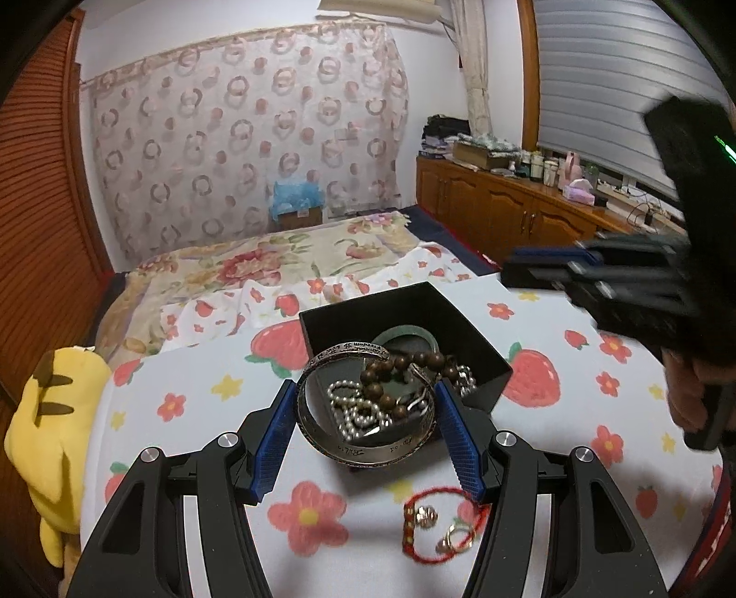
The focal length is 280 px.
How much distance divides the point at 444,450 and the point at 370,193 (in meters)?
2.08

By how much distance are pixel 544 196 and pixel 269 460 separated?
1.52 metres

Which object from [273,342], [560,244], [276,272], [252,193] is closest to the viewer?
[273,342]

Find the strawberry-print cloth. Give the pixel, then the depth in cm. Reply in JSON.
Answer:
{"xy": [598, 414], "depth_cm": 19.5}

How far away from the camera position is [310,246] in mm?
1152

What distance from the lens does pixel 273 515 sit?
15.3cm

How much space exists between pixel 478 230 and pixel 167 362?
1.77 m

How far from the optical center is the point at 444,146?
175.6 centimetres

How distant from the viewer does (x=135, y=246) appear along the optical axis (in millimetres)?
1511

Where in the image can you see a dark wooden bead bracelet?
(396, 368)

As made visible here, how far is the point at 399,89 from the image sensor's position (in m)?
1.60

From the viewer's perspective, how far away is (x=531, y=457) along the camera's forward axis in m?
0.06

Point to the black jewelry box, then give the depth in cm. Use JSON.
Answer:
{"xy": [488, 354], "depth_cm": 20.4}

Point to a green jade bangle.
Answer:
(405, 334)

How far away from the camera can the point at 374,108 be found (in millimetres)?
1643

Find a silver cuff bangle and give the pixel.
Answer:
(368,453)

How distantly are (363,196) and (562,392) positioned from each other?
203.8 centimetres

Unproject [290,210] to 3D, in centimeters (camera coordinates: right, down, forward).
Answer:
(-51.9, -68.6, 175.6)

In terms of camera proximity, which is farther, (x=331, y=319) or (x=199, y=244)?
(x=199, y=244)

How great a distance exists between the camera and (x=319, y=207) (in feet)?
5.97

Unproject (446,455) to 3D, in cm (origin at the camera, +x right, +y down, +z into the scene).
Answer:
(6.0, 10.8, 19.0)

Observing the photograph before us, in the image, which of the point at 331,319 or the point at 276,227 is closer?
the point at 331,319

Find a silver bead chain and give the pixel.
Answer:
[354, 412]
